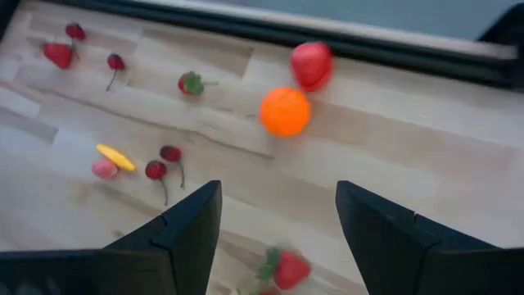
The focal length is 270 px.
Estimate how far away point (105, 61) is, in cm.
38.1
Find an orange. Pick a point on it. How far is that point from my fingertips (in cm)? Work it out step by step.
Where the fingertips would meet: pixel (286, 191), depth ≈ 10.9 cm
Orange: pixel (284, 107), depth ≈ 26.1 cm
Forward = object depth - fingertip depth = 26.1 - 10.9 = 15.2 cm
Right of the fingertips ≈ 1.3 cm
Down from the fingertips ≈ -5.6 cm
Straight-line distance = √(forward² + right² + down²) = √(15.2² + 1.3² + (-5.6)²) = 16.3 cm
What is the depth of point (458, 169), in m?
0.24
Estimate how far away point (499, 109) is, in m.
0.24
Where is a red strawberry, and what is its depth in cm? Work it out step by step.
Position in the image: (57, 52)
Edges: (57, 43), (57, 65)
Apparent size = 65 - 43 = 22 px
Physical size ≈ 3.1 cm
Distance from the camera = focal length · physical size / apparent size = 270 · 3.1 / 22 = 38.0 cm
